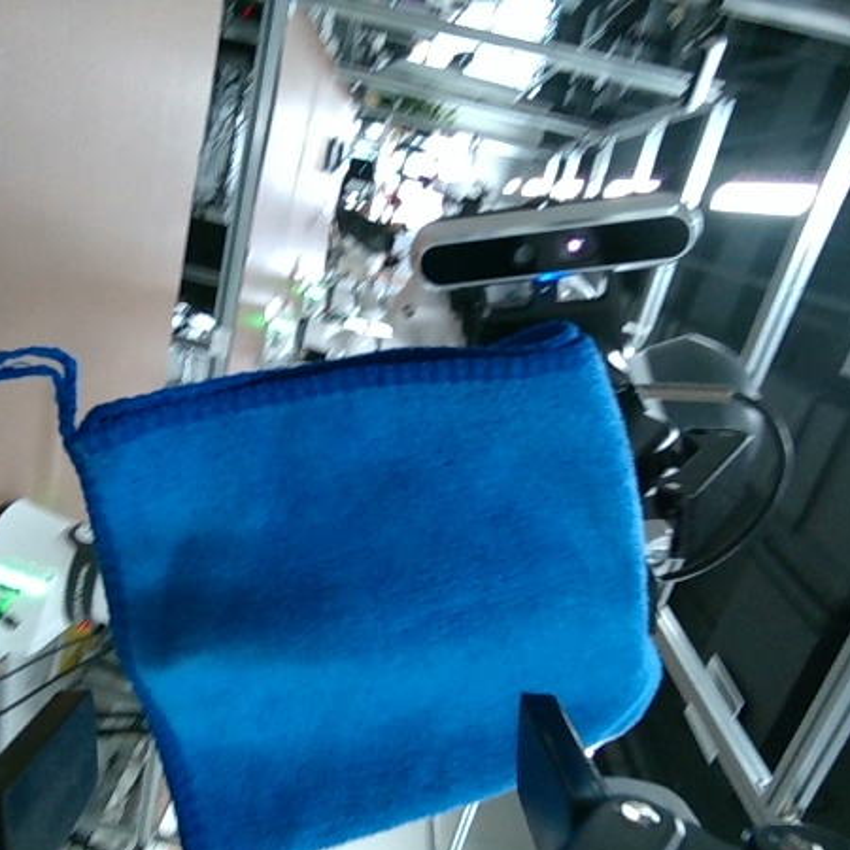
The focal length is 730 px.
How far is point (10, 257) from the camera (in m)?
0.807
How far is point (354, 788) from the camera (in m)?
0.184
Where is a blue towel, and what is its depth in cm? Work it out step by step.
Position in the image: (357, 552)
Endpoints: (111, 613), (627, 446)
Apparent size = sqrt((627 - 111)^2 + (613 - 446)^2) = 542 px
Physical size ≈ 13.3 cm
Distance from the camera = focal length * physical size / apparent size = 730 * 13.3 / 542 = 17.9 cm
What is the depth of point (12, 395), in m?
0.884
